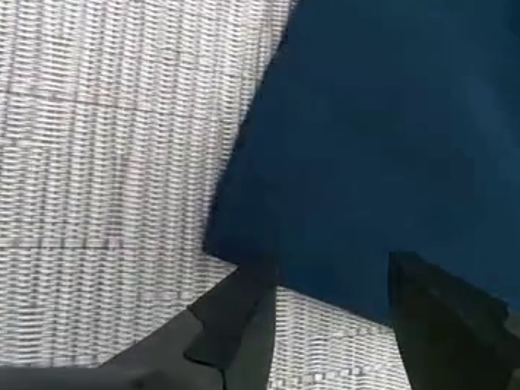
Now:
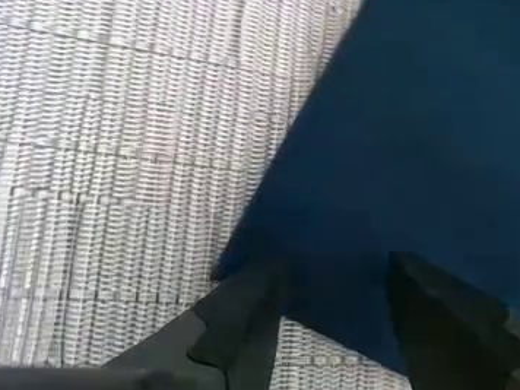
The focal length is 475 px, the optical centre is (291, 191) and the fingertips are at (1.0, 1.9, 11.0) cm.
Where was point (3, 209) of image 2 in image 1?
out of view
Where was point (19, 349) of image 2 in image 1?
out of view
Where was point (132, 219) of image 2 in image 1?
[30, 162]
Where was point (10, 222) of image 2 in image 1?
out of view
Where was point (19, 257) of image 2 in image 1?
out of view
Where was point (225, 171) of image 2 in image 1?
[132, 111]
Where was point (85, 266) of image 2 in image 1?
out of view
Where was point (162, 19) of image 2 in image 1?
out of view
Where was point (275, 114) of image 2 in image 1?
[184, 53]
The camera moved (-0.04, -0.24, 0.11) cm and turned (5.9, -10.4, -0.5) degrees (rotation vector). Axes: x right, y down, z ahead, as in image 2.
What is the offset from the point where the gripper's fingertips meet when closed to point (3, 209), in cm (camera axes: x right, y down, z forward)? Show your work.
Match in image 1: out of view, so can't triangulate
Depth ≈ 10.0 cm
Right of the camera = (x − centre x) × depth / focal length = (3 − 291) × 10.0 / 475 = -6.1 cm
Down from the camera = (y − centre y) × depth / focal length = (209 − 191) × 10.0 / 475 = 0.4 cm
From the fingertips = (right, down, depth) − fingertips = (-6.1, 0.4, 10.0) − (1.0, 1.9, 11.0) = (-7.1, -1.5, -1.0) cm
Would the fingertips close on that exact spot? no
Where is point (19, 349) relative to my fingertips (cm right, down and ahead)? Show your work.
Match in image 1: out of view, so can't triangulate
Depth ≈ 9.7 cm
Right of the camera = (x − centre x) × depth / focal length = (19 − 291) × 9.7 / 475 = -5.6 cm
Down from the camera = (y − centre y) × depth / focal length = (349 − 191) × 9.7 / 475 = 3.2 cm
From the fingertips = (right, down, depth) − fingertips = (-5.6, 3.2, 9.7) − (1.0, 1.9, 11.0) = (-6.6, 1.3, -1.3) cm
Would the fingertips close on that exact spot? no
